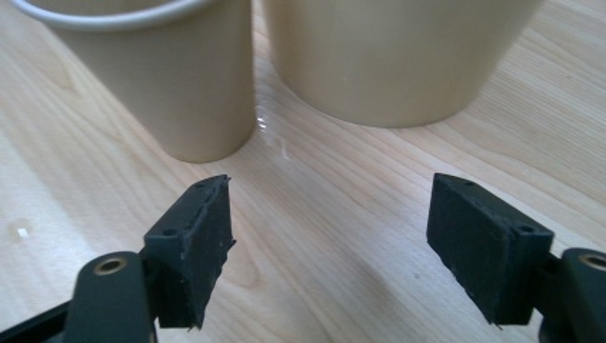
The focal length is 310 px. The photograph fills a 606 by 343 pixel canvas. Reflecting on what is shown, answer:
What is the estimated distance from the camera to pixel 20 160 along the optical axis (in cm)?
15.1

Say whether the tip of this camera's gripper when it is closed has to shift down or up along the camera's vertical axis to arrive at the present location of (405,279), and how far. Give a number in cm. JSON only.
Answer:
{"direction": "down", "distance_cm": 3.8}

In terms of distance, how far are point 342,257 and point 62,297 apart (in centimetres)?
11.1

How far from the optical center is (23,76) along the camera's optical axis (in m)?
0.18

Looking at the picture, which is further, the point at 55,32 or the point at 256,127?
the point at 256,127

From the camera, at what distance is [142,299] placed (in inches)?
2.02

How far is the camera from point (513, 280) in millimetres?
66

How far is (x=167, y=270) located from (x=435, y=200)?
7.6cm

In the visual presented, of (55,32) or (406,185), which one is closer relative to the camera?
(55,32)

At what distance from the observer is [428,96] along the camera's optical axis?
0.14 m

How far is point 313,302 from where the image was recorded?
0.12 m

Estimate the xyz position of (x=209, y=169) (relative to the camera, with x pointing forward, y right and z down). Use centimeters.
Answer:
(15.0, -4.5, -0.1)

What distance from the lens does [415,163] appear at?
15.3cm

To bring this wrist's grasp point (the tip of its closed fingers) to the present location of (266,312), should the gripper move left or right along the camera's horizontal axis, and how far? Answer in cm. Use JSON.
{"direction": "left", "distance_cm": 2.3}

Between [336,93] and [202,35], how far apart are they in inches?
3.01

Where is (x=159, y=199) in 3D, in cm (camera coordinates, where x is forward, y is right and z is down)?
(14.1, -6.5, 1.3)

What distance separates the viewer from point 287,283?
0.408 feet

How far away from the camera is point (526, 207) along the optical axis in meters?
0.14

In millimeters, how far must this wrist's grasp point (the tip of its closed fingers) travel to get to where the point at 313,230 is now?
31

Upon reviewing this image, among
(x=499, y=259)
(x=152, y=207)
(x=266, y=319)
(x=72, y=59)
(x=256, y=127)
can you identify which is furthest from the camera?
(x=72, y=59)

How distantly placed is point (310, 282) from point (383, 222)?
0.137ft

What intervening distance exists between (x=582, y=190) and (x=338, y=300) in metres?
0.13

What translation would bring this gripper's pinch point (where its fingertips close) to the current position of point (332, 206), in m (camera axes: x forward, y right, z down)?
(0.029, 0.005, 0.010)

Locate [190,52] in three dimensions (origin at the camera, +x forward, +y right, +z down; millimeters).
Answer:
(93, -34, -36)

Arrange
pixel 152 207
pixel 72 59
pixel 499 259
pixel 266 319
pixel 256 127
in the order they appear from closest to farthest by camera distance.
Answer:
pixel 499 259, pixel 266 319, pixel 152 207, pixel 256 127, pixel 72 59

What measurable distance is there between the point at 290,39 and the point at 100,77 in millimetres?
83

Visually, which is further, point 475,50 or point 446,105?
point 446,105
